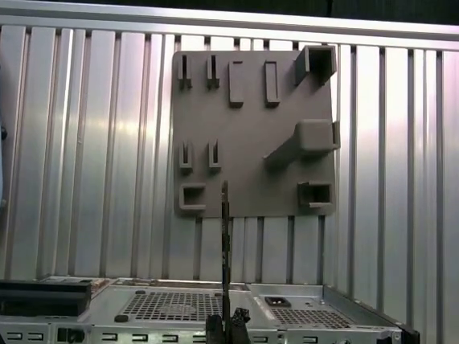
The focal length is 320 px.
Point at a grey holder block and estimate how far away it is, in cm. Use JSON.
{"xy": [315, 60], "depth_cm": 40.4}
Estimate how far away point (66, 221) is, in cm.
40.2
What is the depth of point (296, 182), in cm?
40.7
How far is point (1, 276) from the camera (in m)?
0.394
